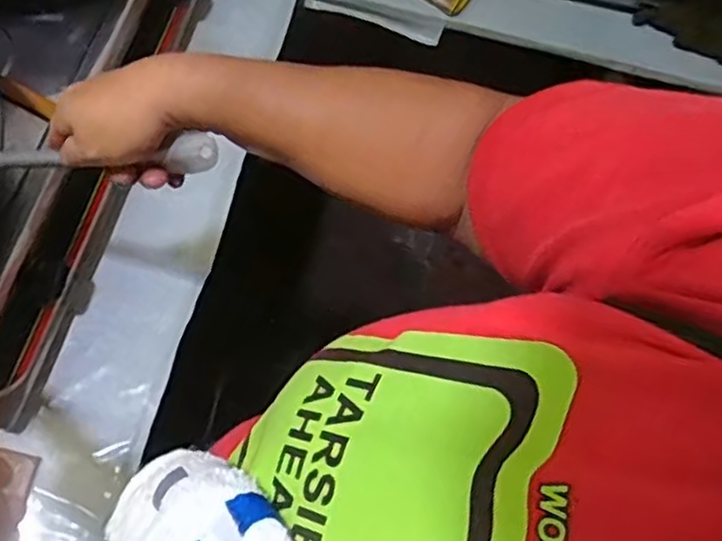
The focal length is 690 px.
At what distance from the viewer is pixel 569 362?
219mm

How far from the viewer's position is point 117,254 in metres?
0.761

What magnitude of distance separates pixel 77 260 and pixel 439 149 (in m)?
0.476

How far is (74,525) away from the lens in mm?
642

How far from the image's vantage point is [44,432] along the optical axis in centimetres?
66.4

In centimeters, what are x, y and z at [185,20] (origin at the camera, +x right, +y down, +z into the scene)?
(-23.9, -34.2, 89.2)

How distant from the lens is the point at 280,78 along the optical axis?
0.388 metres

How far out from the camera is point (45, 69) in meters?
0.757

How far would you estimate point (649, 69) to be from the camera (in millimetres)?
1038

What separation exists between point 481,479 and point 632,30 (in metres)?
0.980

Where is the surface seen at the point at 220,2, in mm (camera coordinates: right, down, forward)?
(-200, -382, 934)

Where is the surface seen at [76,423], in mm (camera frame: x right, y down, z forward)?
(-289, 156, 678)

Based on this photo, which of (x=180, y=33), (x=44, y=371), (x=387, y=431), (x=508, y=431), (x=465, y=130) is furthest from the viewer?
(x=180, y=33)

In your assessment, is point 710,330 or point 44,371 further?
point 44,371

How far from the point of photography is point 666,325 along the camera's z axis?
0.216 meters

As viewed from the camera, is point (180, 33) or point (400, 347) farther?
point (180, 33)

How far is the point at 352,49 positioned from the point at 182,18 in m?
0.279

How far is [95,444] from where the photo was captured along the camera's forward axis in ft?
2.221

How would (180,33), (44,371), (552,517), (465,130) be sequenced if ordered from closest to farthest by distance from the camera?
(552,517) < (465,130) < (44,371) < (180,33)

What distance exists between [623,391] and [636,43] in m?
0.956

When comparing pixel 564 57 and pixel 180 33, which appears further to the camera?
pixel 564 57

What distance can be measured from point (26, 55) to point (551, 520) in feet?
2.514

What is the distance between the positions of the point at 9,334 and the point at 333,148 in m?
0.451
